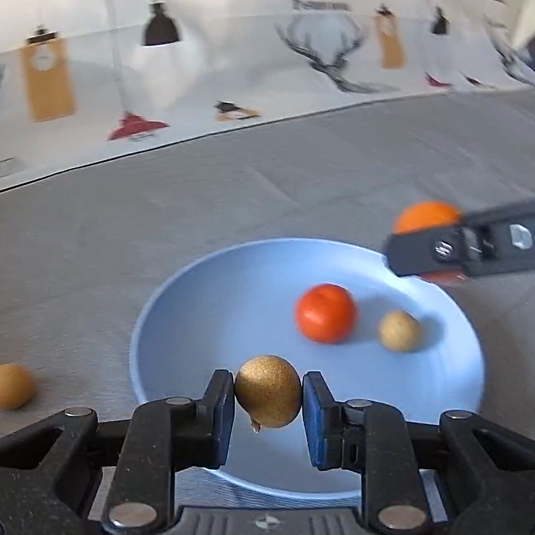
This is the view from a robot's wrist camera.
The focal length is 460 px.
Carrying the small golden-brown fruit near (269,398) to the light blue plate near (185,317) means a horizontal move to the left in the frame.
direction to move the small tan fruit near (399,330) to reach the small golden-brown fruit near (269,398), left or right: left
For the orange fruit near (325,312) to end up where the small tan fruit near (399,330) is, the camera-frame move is 4.5 centimetres to the right, 1.2 centimetres down and 0.2 centimetres back.
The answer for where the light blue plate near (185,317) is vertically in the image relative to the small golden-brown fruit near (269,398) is up.
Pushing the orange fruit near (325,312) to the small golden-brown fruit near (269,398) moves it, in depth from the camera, closer
